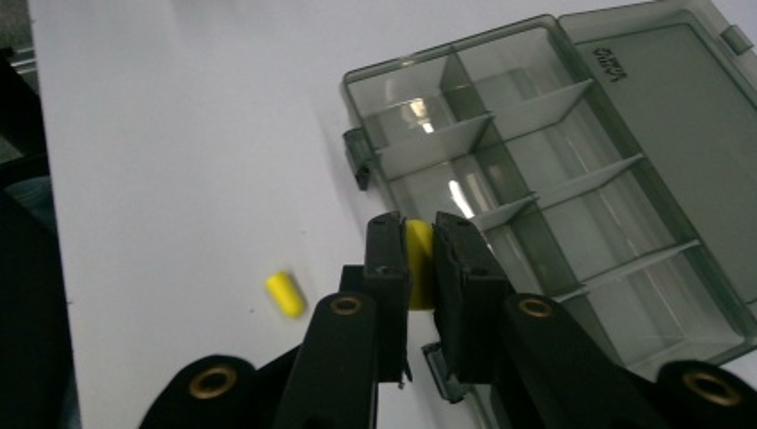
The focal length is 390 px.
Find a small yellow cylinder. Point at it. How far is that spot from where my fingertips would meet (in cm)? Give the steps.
Where the fingertips would meet: pixel (408, 237), depth ~ 11.2 cm
Small yellow cylinder: pixel (279, 285), depth ~ 20.2 cm
Ahead = object depth - fingertip depth = 20.2 - 11.2 = 9.0 cm
Right of the fingertips ~ -6.0 cm
Down from the fingertips ~ 3.0 cm
Total distance = sqrt(ahead**2 + right**2 + down**2) = sqrt(9.0**2 + (-6.0)**2 + 3.0**2) = 11.2 cm
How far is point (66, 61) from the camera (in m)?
0.26
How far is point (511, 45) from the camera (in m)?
0.23
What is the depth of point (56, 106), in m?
0.25
